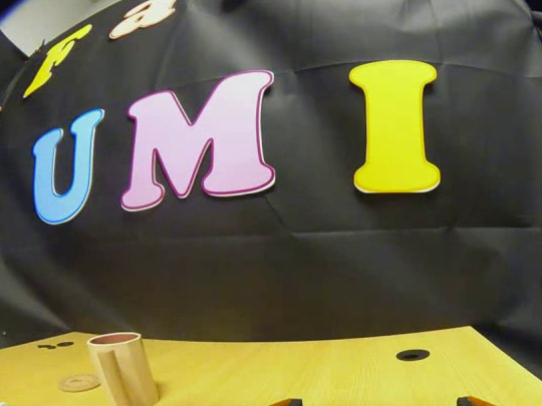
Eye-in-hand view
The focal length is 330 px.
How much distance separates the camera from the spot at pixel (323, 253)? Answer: Looks like 0.598 m.
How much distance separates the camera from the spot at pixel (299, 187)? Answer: Looks like 0.620 m.
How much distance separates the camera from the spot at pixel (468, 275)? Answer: Looks like 0.511 m.
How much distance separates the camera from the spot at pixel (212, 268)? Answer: Looks like 0.659 m.
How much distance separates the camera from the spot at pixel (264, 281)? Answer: Looks like 0.629 m.
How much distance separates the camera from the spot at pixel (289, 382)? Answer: Looks like 0.392 m.
